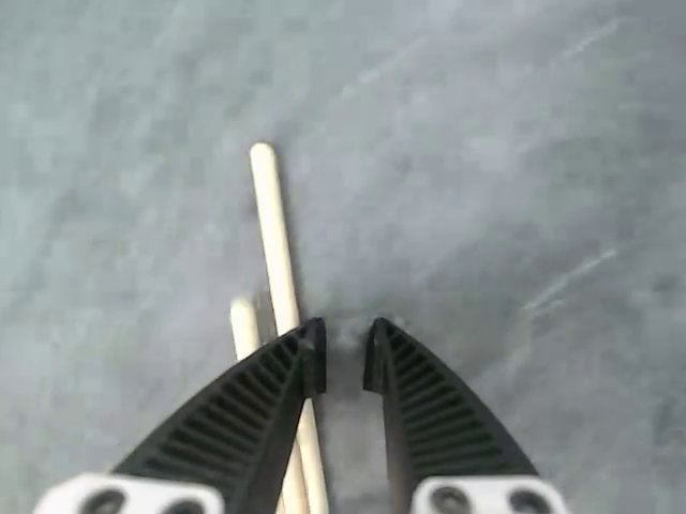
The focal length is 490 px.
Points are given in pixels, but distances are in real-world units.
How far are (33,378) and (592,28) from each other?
0.206m

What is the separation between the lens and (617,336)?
14.0cm

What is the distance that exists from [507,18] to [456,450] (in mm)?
115

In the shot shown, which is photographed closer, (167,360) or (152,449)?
(152,449)

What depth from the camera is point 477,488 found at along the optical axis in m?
0.074

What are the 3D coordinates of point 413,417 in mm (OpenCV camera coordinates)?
(14, 32, 94)

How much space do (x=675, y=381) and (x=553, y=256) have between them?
50 mm

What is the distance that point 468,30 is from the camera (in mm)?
138

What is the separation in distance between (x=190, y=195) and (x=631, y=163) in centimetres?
13.1

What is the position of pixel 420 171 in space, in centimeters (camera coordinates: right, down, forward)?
(2.4, -2.4, 14.3)

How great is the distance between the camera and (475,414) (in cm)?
9.4

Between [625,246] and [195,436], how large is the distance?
12.3cm

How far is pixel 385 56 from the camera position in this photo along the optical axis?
143 mm

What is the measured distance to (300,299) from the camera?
0.496ft

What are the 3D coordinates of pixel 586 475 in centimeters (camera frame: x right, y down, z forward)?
(7.4, 6.7, 14.5)

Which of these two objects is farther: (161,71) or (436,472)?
(161,71)

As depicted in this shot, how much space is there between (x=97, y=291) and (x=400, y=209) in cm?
10.3

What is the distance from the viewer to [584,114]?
136 millimetres

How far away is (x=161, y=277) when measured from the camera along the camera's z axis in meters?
0.159

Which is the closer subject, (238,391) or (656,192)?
(238,391)

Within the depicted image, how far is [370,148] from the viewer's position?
0.476 feet
